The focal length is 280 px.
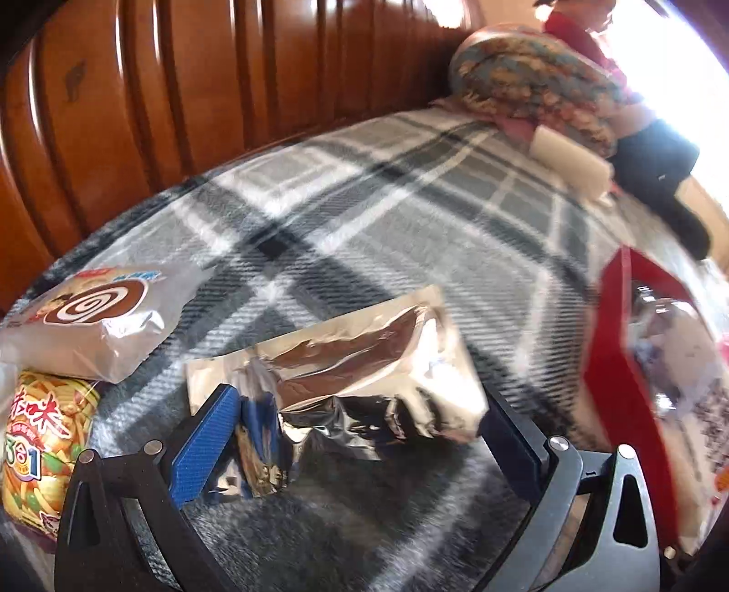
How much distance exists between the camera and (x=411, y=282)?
0.527 feet

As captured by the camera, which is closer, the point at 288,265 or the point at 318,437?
the point at 318,437

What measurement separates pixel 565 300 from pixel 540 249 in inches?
2.16

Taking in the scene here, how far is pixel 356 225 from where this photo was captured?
0.622 ft

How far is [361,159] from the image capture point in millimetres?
259

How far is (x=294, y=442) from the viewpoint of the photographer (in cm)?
9.3

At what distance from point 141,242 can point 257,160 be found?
5.59 inches

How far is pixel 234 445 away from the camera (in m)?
0.093

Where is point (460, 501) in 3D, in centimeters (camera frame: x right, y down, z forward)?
(4.2, 8.2, 8.9)

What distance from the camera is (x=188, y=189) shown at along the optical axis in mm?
209

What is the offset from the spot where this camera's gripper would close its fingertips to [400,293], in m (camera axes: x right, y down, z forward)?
(0.024, -0.040, 0.024)

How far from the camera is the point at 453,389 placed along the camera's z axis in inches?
3.71

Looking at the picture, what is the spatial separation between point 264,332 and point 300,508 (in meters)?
0.084

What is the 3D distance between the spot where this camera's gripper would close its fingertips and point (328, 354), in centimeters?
2.7

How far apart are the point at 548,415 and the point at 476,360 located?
0.053 m

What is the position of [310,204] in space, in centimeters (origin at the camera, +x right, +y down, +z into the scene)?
(-3.5, -7.4, 20.1)

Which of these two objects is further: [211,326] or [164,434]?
[211,326]

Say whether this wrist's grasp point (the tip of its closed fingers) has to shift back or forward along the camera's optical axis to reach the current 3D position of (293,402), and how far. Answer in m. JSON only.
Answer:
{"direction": "back", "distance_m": 0.033}

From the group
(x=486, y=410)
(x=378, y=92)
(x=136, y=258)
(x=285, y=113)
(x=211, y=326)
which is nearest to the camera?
(x=486, y=410)

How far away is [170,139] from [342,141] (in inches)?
7.54

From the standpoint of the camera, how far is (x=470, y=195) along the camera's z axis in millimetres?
236

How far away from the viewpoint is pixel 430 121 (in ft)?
1.297

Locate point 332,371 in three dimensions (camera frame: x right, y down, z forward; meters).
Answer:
(-0.010, 0.026, 0.104)

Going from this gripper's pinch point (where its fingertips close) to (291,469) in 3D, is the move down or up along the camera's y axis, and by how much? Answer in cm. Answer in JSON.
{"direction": "down", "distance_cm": 2.9}

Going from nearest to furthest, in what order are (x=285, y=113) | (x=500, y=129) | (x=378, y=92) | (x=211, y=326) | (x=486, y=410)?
(x=486, y=410)
(x=211, y=326)
(x=285, y=113)
(x=378, y=92)
(x=500, y=129)

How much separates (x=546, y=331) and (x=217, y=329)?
19.1 centimetres

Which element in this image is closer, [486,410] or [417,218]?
[486,410]
